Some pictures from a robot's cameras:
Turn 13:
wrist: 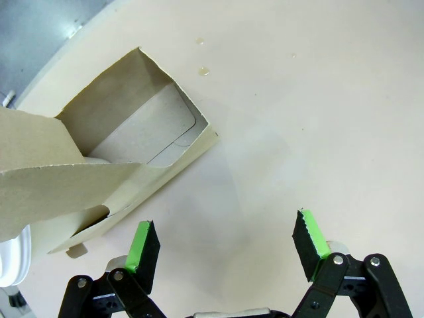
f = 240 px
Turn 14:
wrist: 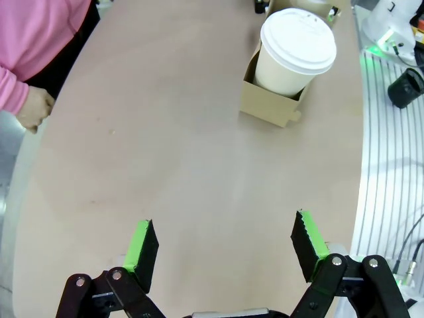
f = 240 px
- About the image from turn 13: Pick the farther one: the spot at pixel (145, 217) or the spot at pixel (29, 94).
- The spot at pixel (29, 94)
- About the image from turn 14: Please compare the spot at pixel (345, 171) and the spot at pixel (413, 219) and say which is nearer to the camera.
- The spot at pixel (345, 171)
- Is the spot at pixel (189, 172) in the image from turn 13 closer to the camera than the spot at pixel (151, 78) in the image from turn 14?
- Yes
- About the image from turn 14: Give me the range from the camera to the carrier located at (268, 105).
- 13.4 inches
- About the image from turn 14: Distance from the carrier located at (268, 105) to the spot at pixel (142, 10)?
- 15.7 inches
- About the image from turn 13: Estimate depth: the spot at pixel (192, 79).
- 9.8 inches
